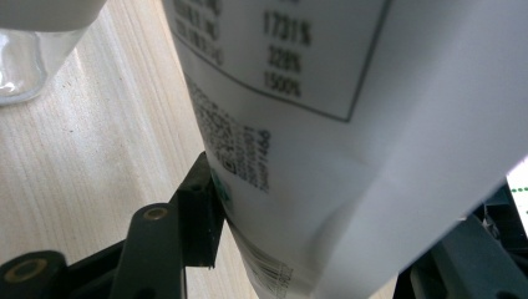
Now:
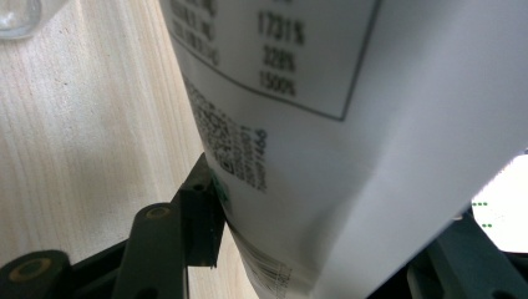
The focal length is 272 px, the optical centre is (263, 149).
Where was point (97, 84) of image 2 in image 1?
[100, 126]
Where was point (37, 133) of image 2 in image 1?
[50, 179]
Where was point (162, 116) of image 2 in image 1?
[163, 146]
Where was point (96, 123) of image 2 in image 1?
[101, 162]
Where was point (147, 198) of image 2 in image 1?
hidden
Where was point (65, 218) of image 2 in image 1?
[80, 251]
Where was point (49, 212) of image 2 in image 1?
[65, 247]
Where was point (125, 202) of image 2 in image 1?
hidden
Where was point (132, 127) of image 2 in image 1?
[135, 161]
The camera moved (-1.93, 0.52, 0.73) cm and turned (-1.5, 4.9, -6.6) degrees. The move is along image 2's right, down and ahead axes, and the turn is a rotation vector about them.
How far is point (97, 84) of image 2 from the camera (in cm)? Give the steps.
Same point in image 1: (100, 126)
Lens distortion: small
Corrected for the turn = (100, 126) rotated by (1.5, -4.9, 6.6) degrees = (70, 96)
Shift in x = 70 − 97 = -27 px
Pixels from centre = 70 − 263 = -193 px
Depth = (focal length × move right − pixels from centre × move ahead) / shift = (272 × (-1.93) − (-193) × 0.73) / (-27) = (-524.96 − (-140.89)) / (-27) = -384.07 / (-27) = 14.2 cm
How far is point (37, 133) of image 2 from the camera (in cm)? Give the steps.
Same point in image 1: (50, 179)
Lens distortion: small
Corrected for the turn = (50, 179) rotated by (1.5, -4.9, 6.6) degrees = (8, 146)
Shift in x = 8 − 37 = -29 px
Pixels from centre = 8 − 263 = -255 px
Depth = (focal length × move right − pixels from centre × move ahead) / shift = (272 × (-1.93) − (-255) × 0.73) / (-29) = (-524.96 − (-186.15)) / (-29) = -338.81 / (-29) = 11.7 cm
